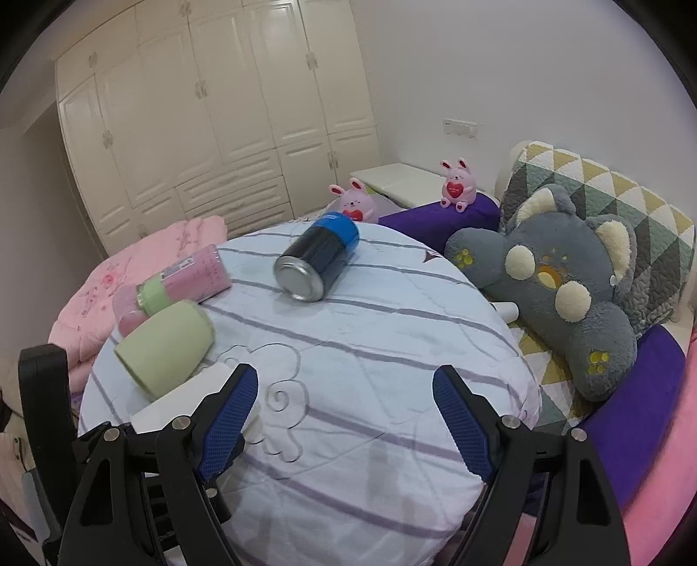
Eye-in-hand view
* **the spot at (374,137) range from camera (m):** 1.846
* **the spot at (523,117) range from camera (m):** 0.670
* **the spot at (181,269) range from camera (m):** 0.307
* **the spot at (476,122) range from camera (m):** 0.916
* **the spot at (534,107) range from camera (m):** 0.600
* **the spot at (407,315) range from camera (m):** 0.259
